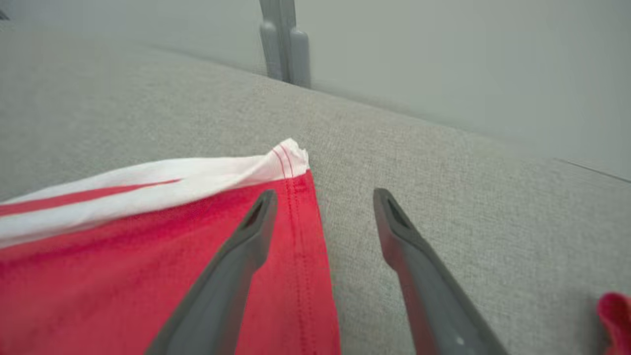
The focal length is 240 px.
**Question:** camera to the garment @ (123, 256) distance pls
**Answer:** It's roughly 6.0 inches from the lens.

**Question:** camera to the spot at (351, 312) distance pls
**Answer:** It's roughly 5.4 inches from the lens.

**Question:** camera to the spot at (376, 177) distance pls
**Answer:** It's roughly 7.3 inches from the lens.

